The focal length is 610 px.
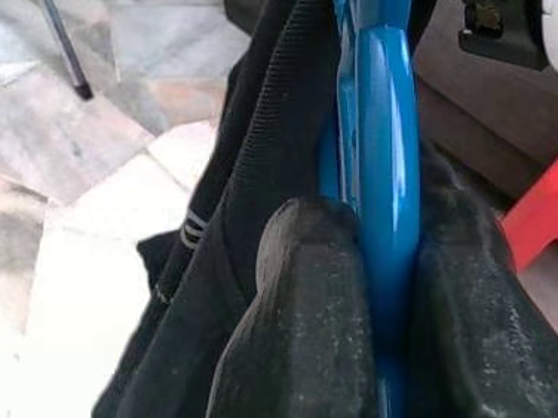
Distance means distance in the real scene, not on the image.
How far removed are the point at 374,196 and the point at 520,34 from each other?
0.10m

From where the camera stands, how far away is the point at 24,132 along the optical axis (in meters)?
1.14

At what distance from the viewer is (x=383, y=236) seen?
76 mm

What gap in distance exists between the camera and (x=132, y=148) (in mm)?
1162

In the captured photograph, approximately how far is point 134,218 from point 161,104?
0.29 m

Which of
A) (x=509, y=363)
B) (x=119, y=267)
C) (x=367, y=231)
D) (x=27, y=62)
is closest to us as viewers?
(x=509, y=363)

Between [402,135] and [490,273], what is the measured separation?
22mm

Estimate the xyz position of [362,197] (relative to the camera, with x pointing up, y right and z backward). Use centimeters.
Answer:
(0.2, 1.1, -7.8)

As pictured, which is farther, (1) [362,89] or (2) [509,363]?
(1) [362,89]

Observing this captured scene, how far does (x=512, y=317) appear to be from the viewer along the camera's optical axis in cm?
6.0

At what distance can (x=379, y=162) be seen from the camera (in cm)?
7.8

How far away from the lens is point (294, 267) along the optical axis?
0.07 metres

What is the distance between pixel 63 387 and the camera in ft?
2.89

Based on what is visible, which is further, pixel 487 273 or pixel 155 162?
pixel 155 162

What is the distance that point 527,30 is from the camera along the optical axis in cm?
14.7

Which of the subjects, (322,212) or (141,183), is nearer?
(322,212)

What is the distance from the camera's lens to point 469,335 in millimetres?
59

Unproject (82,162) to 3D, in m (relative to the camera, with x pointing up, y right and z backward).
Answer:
(0.086, -0.353, -1.120)

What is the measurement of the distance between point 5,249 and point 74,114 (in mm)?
316

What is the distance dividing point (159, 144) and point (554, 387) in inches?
45.89

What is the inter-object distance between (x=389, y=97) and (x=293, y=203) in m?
0.02

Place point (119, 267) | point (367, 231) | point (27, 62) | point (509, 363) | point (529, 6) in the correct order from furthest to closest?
point (27, 62) → point (119, 267) → point (529, 6) → point (367, 231) → point (509, 363)

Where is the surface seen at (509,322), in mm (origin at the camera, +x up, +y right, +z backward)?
(-12, 24, -60)
